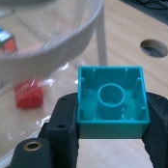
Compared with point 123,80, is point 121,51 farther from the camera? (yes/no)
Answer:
yes
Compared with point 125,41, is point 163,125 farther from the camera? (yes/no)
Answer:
no
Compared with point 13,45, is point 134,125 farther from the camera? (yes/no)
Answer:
no
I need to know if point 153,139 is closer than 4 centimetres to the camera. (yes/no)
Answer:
no
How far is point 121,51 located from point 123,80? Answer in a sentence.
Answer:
The distance is about 25.9 centimetres.
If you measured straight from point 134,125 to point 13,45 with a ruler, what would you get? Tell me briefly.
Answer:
Straight line: 21.6 centimetres.
